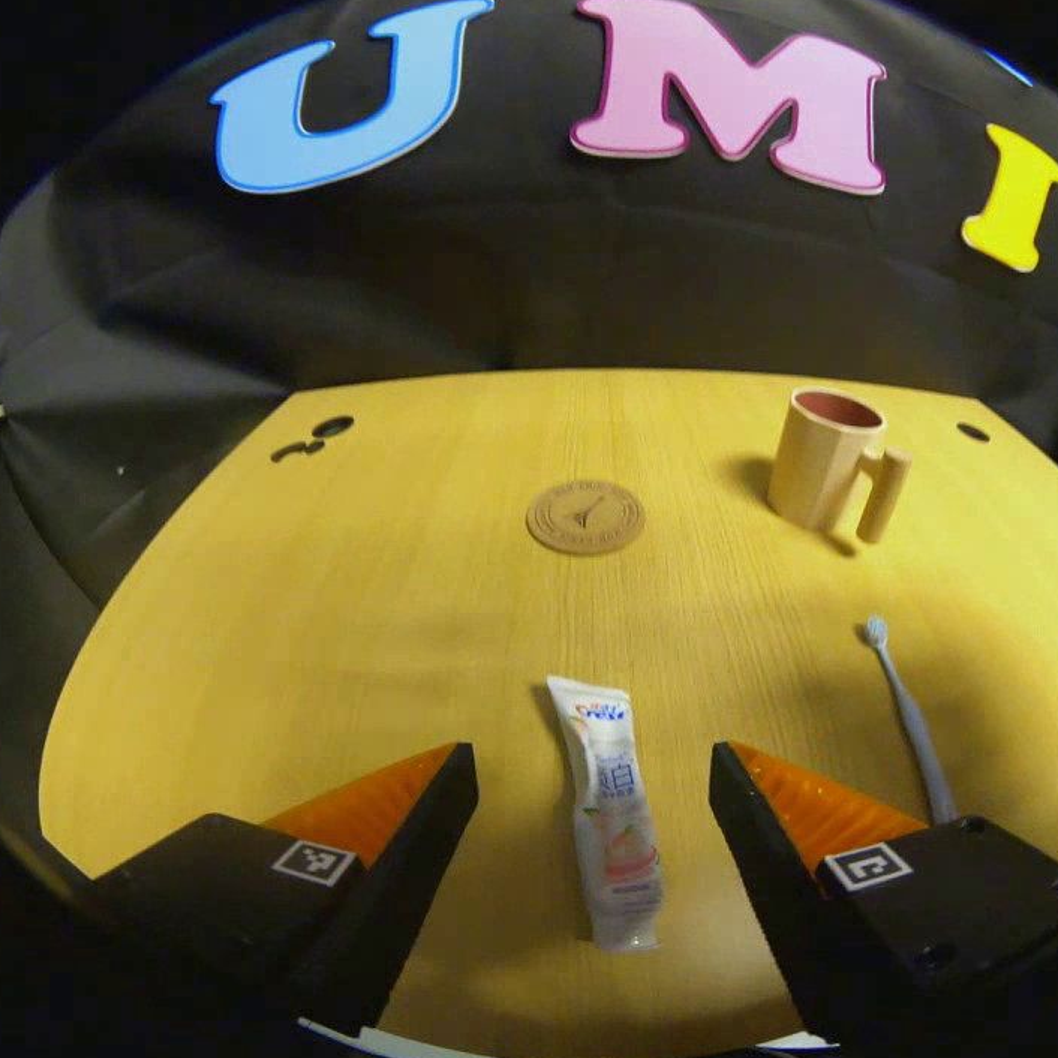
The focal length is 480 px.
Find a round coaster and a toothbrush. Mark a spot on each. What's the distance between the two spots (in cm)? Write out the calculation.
Round coaster: pixel (585, 517), depth ≈ 37.2 cm
Toothbrush: pixel (910, 715), depth ≈ 22.9 cm
Gap across the image ≈ 24.3 cm
Depth gap = 37.2 - 22.9 = 14.3 cm
Straight-line distance = √(gap across the image² + depth gap²) = √(24.3² + 14.3²) = 28.2 cm
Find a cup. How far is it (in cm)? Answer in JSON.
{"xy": [826, 460], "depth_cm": 32.0}
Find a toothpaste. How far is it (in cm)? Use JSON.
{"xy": [612, 811], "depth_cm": 18.7}
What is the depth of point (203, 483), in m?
0.40
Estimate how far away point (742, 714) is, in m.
0.25
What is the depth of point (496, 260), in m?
0.42
